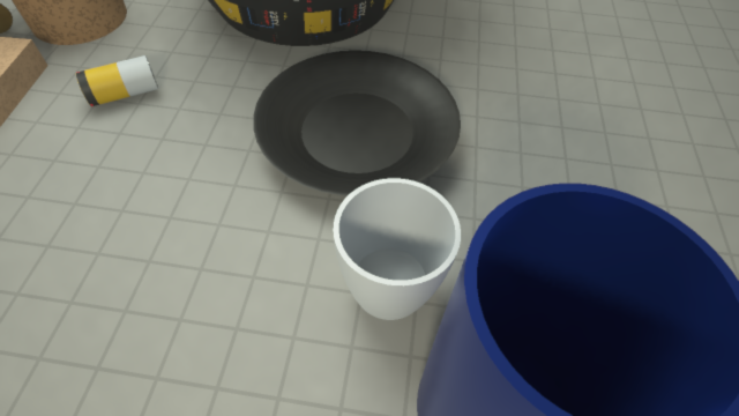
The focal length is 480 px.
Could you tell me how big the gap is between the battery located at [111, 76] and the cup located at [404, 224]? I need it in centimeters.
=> 21.1 cm
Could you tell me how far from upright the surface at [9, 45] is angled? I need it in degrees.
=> 90 degrees
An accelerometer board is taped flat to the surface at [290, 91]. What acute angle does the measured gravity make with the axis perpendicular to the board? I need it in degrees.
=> 29 degrees
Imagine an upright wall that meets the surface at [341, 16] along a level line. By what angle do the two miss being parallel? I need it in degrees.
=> 20 degrees
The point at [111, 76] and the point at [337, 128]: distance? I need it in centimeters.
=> 17.0 cm
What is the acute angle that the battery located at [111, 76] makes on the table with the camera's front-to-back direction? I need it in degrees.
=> 62 degrees
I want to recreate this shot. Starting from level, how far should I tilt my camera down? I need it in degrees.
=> 54 degrees
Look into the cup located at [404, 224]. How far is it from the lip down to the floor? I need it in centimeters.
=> 5.5 cm
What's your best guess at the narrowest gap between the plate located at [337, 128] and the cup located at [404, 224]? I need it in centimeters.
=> 2.6 cm
